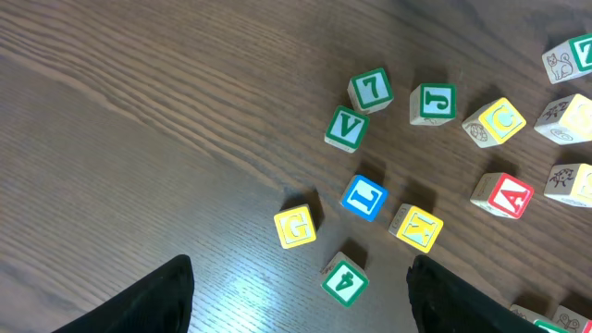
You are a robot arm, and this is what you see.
If a sideways scanning beam hits the block at pixel (496, 121) after the yellow-faced cube at pixel (294, 225), is it travelling toward the left or right? Format: JSON
Answer: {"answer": "right"}
If y counts upward from the bottom of the image, does min(y of the green-lettered cube at pixel (346, 130), y of the yellow-faced cube at pixel (294, 225)) equal the y of the green-lettered cube at pixel (346, 130)? Format: JSON
Answer: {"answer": "no"}
If the wrist camera were rolled a half turn about its viewing axis before the shot, which side of the green-lettered cube at pixel (346, 130) would the block at pixel (496, 121) appear on, left or right? Format: JSON
Answer: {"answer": "left"}
